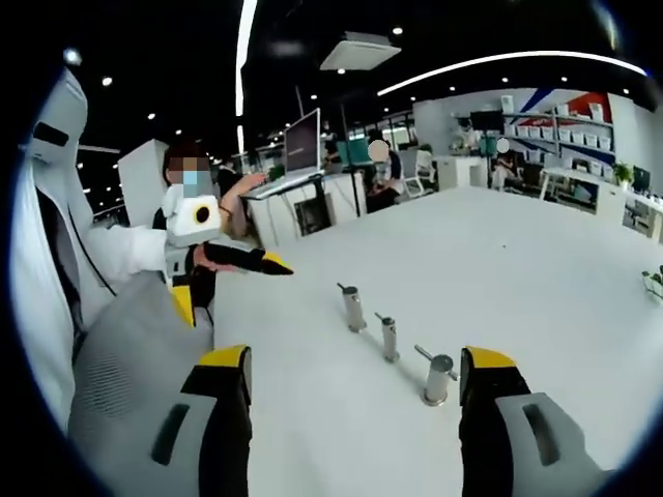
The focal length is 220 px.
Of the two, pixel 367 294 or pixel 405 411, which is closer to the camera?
pixel 405 411

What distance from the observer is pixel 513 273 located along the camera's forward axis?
0.310 meters

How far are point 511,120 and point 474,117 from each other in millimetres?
1747

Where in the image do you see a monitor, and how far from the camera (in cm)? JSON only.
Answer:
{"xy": [304, 139], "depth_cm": 79.8}

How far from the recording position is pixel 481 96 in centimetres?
353.3

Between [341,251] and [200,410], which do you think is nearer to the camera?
[200,410]

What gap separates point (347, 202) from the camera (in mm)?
2317

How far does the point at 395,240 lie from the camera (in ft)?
1.754

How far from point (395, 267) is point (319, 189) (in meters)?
0.671

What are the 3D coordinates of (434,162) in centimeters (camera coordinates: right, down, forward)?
(150.0, -152.5, 324.0)

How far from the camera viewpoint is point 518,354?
17.7 centimetres

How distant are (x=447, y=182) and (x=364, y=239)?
3.214 meters

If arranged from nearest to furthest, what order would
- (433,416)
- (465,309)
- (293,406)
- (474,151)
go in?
(433,416)
(293,406)
(465,309)
(474,151)

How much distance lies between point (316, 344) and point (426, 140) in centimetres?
616.7

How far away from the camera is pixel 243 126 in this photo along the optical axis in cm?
402.5

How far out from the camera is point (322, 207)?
3.342 ft

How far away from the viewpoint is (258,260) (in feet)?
0.930

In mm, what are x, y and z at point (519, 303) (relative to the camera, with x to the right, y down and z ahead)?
(261, 76, 246)
